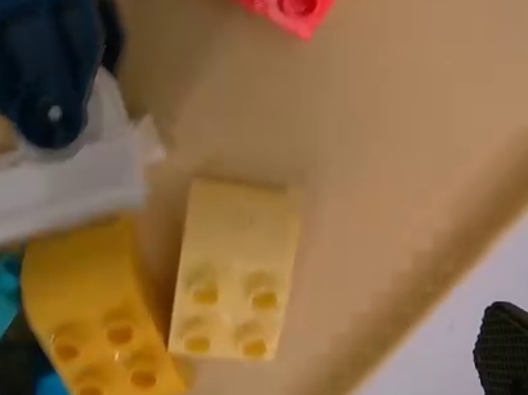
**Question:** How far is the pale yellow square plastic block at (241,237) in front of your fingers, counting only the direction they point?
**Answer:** about 4.5 centimeters

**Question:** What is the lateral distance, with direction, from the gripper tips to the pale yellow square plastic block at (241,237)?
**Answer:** right: 0.1 centimeters

